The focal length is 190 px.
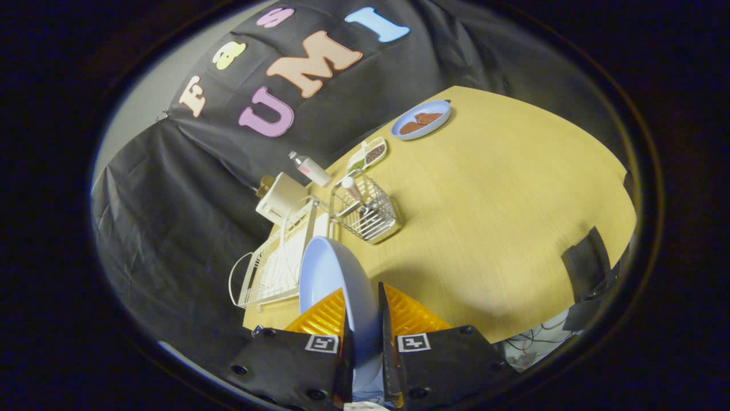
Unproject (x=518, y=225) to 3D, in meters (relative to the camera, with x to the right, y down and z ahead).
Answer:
(0.190, 0.018, 0.184)

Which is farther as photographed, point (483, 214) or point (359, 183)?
point (359, 183)

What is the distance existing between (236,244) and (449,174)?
1.035 metres

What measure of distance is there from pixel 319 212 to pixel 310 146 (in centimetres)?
59.8

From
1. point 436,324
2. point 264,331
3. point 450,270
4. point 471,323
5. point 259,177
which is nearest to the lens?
point 264,331

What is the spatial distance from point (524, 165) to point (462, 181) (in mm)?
121

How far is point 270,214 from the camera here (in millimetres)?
618

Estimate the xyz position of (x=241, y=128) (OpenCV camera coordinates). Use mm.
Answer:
(-740, -558, 775)

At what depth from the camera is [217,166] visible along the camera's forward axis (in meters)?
0.843

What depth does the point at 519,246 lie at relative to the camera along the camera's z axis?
0.551 feet

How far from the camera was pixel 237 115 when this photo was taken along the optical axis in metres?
0.708

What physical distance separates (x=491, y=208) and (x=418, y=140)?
1.078 ft

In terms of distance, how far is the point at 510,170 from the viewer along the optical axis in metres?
0.232

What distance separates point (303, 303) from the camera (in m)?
0.227

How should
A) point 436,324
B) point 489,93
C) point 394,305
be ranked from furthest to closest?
1. point 489,93
2. point 394,305
3. point 436,324

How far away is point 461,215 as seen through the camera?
0.830 ft

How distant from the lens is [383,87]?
0.670m

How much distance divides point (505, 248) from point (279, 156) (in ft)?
3.701

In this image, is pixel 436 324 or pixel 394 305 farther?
pixel 394 305

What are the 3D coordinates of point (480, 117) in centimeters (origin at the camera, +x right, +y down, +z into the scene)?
(28.1, -27.9, 35.4)

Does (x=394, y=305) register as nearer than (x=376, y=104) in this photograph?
Yes

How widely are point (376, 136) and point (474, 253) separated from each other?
63.7cm

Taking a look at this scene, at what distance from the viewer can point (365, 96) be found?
71.8 cm
